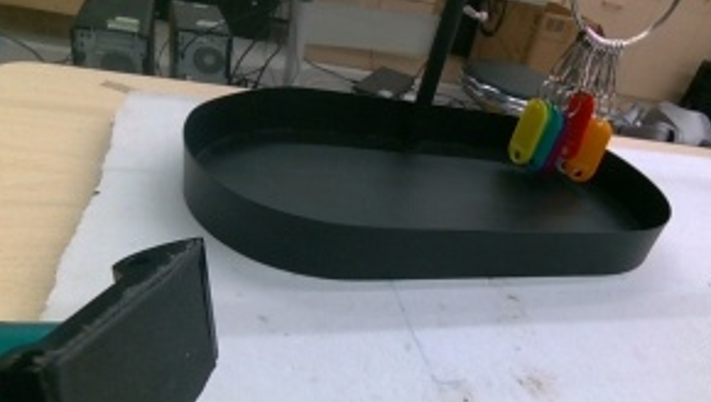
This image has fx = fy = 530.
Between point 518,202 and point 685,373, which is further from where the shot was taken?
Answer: Point 518,202.
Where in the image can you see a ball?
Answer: Ball not found.
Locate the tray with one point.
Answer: 383,243
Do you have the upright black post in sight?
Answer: Yes.
